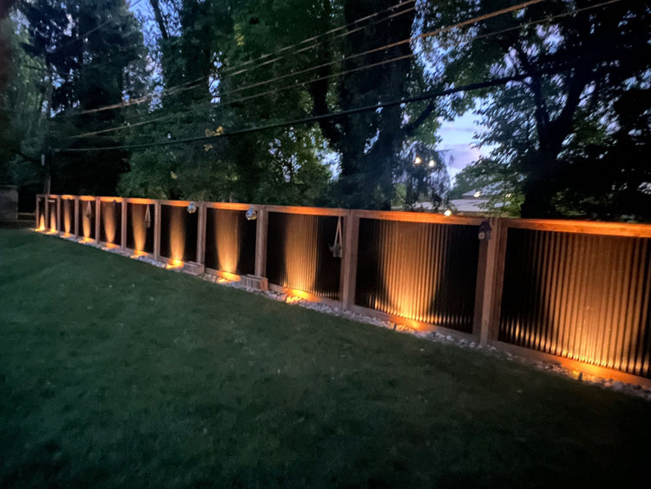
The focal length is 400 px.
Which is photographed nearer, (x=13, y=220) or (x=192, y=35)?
(x=192, y=35)

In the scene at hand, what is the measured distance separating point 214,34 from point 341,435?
1842 centimetres

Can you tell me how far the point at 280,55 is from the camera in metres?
14.3

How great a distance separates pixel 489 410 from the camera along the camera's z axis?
3471mm

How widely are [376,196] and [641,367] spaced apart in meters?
8.31

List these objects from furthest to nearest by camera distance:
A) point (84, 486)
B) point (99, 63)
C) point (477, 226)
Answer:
point (99, 63)
point (477, 226)
point (84, 486)

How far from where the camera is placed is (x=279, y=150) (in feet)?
52.7

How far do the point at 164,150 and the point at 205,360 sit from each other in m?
13.7

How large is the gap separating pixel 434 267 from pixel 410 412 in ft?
9.13

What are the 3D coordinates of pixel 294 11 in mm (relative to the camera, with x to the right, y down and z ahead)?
(-1100, -8305, 14320)

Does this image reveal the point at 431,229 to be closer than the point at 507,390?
No

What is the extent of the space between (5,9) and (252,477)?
4101 cm

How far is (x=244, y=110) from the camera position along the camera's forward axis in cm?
1614

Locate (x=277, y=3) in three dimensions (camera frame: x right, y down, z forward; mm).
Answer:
(-1661, -8289, 13828)

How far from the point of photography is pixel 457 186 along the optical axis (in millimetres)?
12805

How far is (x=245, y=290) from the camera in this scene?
28.6 feet

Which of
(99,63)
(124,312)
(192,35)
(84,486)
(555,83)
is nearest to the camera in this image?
(84,486)

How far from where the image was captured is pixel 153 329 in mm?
5680

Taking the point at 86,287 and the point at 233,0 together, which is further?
the point at 233,0

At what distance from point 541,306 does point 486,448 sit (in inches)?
95.1

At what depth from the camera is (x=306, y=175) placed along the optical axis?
15.8 m

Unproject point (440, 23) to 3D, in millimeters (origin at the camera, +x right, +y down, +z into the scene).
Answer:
(3494, -6725, 12188)

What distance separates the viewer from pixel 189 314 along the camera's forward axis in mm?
6523
